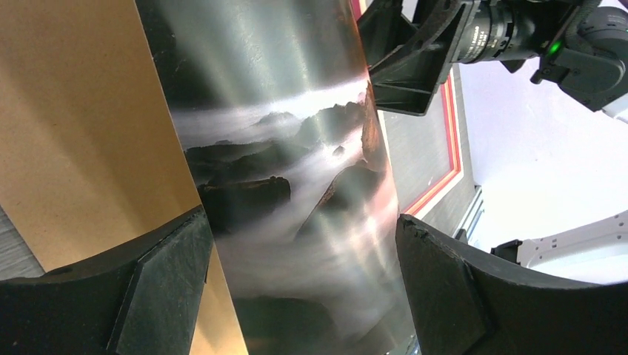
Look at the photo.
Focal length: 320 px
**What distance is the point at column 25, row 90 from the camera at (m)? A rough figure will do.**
It's 0.16 m away.

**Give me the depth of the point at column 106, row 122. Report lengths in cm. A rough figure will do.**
Estimated at 19 cm.

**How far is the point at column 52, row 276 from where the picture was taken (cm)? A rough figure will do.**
I'd estimate 7 cm.

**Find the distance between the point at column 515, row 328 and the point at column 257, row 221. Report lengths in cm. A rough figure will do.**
approx 9 cm

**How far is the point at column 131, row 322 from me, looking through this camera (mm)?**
79 mm or so.

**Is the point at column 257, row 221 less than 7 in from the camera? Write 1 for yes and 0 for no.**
1

